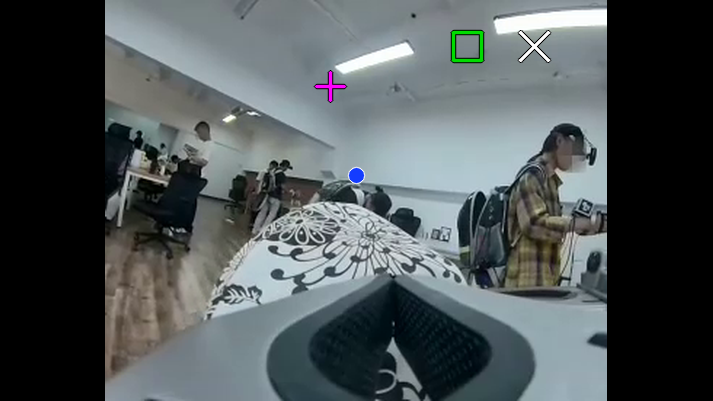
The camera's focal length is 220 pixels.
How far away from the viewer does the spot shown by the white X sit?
roughly 1.77 meters
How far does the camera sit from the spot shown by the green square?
roughly 2.24 meters
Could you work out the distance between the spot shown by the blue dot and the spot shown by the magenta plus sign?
roughly 1.95 meters
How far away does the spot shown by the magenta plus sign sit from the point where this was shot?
roughly 4.20 meters
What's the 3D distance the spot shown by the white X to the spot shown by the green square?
roughly 0.92 meters
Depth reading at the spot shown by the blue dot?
roughly 4.28 meters
